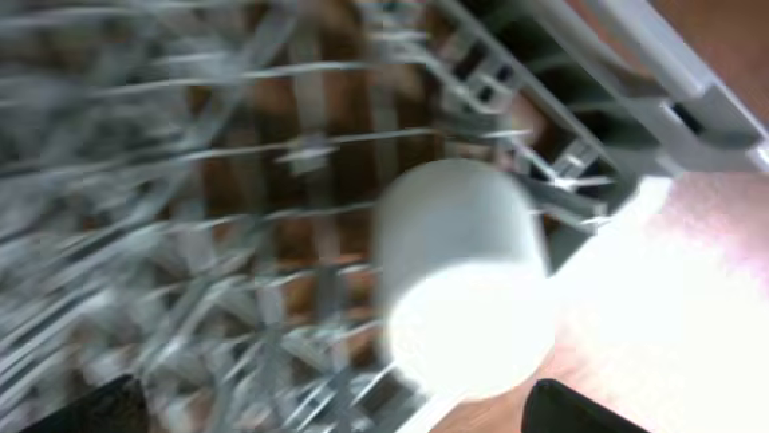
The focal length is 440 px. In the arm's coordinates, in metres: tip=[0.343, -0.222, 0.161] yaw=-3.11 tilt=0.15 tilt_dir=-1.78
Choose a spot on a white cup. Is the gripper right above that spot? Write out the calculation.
White cup: pixel (461, 252)
Going straight down, the gripper lands at: (327, 218)
Error right in the picture ≈ 0.042 m
Error up in the picture ≈ 0.018 m (measured parallel to the ground, though from here the point appears below the landing spot)
Picture right, in the arm's axes = (cos(yaw), sin(yaw)) = (cos(-3.11), sin(-3.11)) = (-1.000, -0.032)
Picture up, in the arm's axes = (-sin(yaw), cos(yaw)) = (0.032, -1.000)
Move = error right × picture right + error up × picture up = 0.042 × (-1.000, -0.032) + 0.018 × (0.032, -1.000) = (-0.041, -0.019) m
Target = tip + move = (0.343, -0.222) + (-0.041, -0.019) = (0.302, -0.241) m
Length of the move = √((-0.041)² + (-0.019)²) = 0.045 m
Lined up (within 0.02 m)? 0.045 ≥ 0.02, so no
